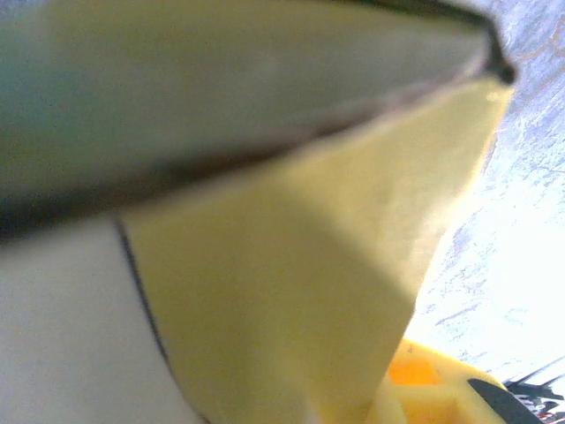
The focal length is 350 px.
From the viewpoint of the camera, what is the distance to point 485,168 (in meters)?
0.189

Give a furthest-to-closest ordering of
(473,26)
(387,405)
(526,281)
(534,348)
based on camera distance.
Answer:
(534,348) → (526,281) → (473,26) → (387,405)

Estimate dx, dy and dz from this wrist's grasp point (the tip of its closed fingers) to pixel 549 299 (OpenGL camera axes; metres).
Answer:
(0.210, -0.033, -0.177)

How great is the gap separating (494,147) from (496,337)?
0.220m

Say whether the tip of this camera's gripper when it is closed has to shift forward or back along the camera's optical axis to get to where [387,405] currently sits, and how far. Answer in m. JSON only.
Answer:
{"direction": "back", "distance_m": 0.037}

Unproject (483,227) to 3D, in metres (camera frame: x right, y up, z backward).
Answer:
(0.128, -0.010, -0.220)

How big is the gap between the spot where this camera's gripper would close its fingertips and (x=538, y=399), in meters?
0.472

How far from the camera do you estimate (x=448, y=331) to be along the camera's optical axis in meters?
0.312

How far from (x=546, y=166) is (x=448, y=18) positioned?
0.339 feet

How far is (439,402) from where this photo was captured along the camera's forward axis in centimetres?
5.8

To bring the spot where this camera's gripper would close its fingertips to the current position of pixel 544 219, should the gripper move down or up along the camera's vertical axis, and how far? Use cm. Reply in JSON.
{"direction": "up", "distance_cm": 3.1}

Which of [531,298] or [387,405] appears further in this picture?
[531,298]

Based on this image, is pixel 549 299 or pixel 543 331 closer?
pixel 549 299

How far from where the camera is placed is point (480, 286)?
0.866 ft

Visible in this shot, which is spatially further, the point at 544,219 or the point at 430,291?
the point at 430,291

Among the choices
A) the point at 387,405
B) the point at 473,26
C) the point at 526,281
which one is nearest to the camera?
the point at 387,405

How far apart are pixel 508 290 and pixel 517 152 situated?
134mm

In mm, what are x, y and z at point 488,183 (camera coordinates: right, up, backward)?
(117, 17, -196)

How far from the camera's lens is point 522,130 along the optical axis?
17.2 centimetres

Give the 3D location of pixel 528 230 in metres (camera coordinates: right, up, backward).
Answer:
(0.158, -0.011, -0.220)

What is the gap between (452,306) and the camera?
284mm

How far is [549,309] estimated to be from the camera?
28.1 cm

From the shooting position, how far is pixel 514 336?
31.3 centimetres

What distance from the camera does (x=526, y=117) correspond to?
167 millimetres

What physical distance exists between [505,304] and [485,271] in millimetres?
53

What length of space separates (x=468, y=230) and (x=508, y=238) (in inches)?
1.15
